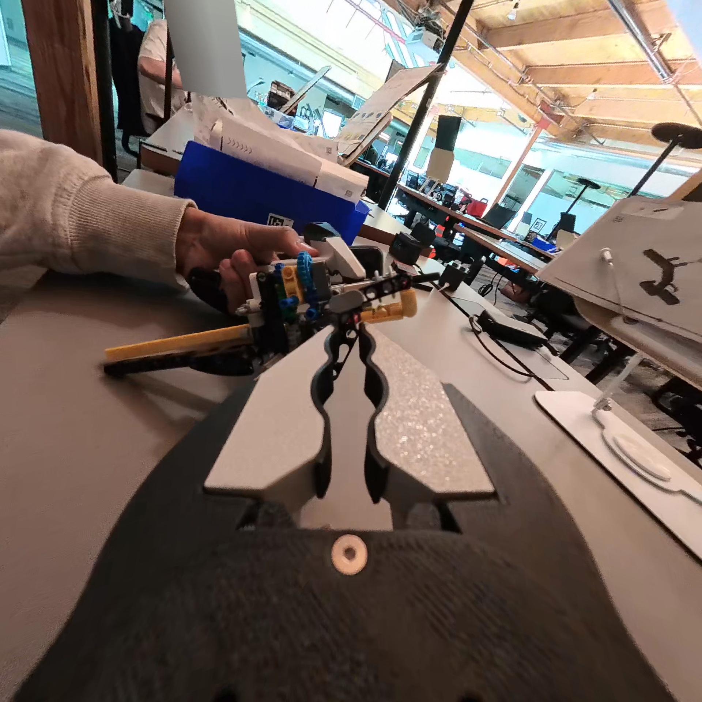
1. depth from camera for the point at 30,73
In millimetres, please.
About 4130mm from the camera.
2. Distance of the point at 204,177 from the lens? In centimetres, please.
It's 41.3cm away.
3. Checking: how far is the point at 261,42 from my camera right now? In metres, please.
Maybe 4.720m.
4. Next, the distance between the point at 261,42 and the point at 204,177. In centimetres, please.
About 648.8cm, straight-line.
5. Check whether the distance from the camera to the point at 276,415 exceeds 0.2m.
nope
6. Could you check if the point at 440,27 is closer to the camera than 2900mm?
nope
